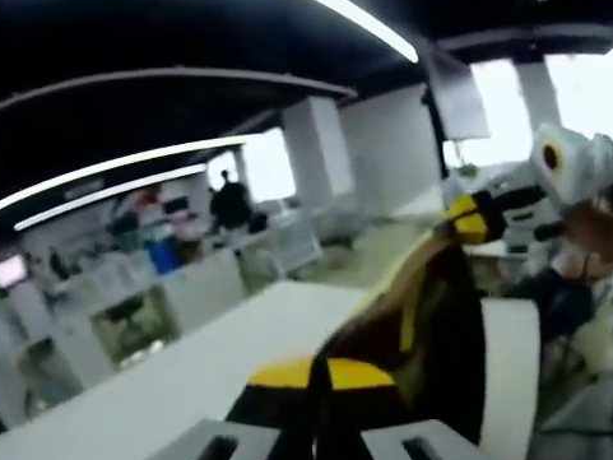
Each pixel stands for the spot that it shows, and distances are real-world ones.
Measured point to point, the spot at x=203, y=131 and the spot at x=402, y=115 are 3.87 metres apart.
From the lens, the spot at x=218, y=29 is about 2.23 metres away.
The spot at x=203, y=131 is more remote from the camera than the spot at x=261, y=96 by 0.66 metres.
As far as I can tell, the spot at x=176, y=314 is 2.17 metres from the camera.
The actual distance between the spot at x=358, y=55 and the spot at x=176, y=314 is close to 4.28 metres.
